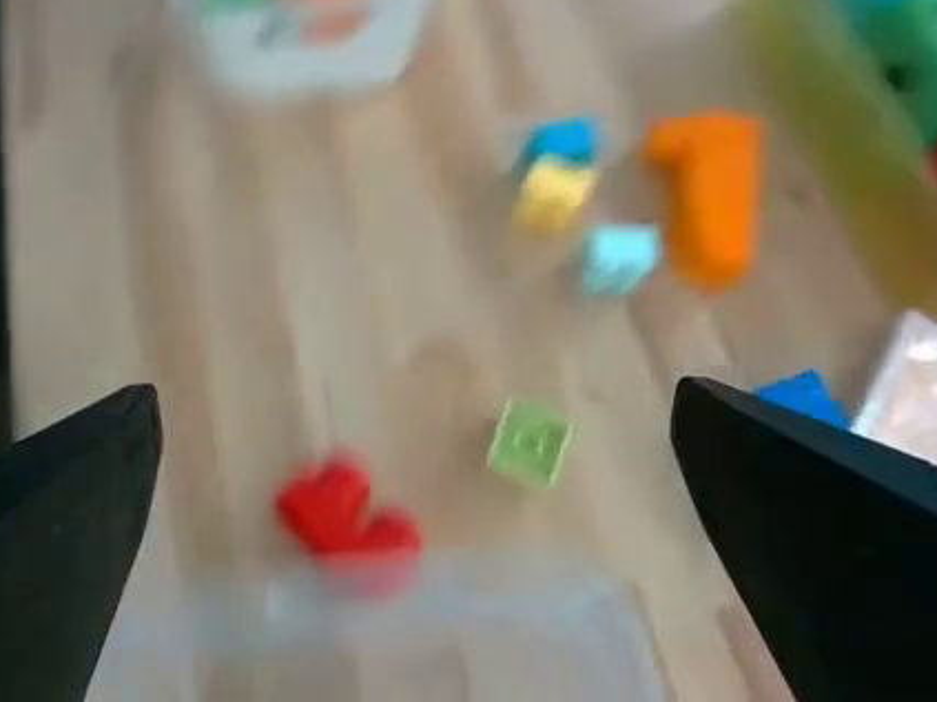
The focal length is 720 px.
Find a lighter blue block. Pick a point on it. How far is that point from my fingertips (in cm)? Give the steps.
Where the fingertips would meet: at (435, 420), depth ≈ 10.9 cm
Lighter blue block: at (623, 246), depth ≈ 36.2 cm
Forward = object depth - fingertip depth = 36.2 - 10.9 = 25.3 cm
Right of the fingertips ≈ 11.9 cm
Down from the fingertips ≈ -4.4 cm
Distance = sqrt(forward^2 + right^2 + down^2) = sqrt(25.3^2 + 11.9^2 + (-4.4)^2) = 28.3 cm
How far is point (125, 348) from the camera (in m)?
0.363
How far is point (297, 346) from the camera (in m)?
0.368
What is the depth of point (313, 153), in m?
0.414
